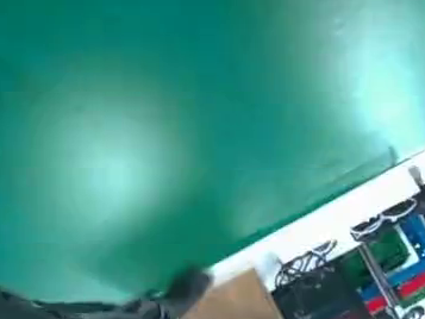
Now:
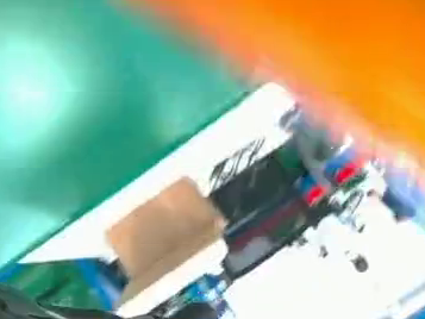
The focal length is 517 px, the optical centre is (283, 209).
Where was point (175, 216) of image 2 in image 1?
[236, 306]
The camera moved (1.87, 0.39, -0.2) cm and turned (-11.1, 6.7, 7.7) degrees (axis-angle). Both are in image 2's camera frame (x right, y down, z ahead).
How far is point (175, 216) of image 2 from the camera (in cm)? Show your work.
Same point in image 1: (236, 306)
Lens distortion: small
Corrected for the turn = (236, 306) rotated by (11.1, -6.7, -7.7) degrees = (182, 215)
Disparity in x = 182 - 175 = 7 px, too small to triangulate
Estimated depth ≈ 106.5 cm
